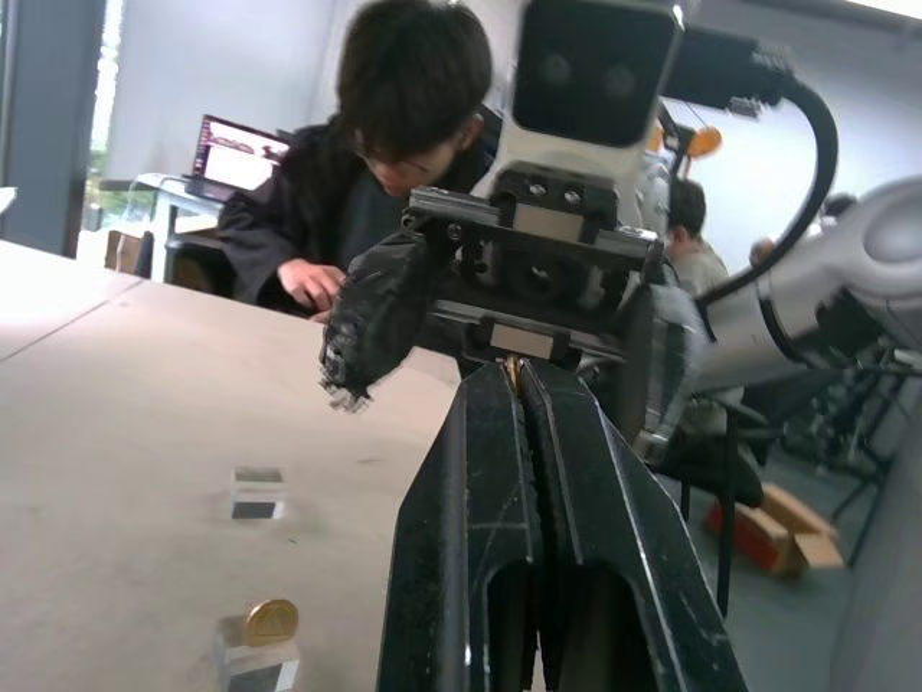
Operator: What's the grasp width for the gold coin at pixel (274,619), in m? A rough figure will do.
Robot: Probably around 0.02 m.
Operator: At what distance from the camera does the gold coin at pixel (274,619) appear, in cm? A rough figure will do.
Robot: Depth: 24 cm.
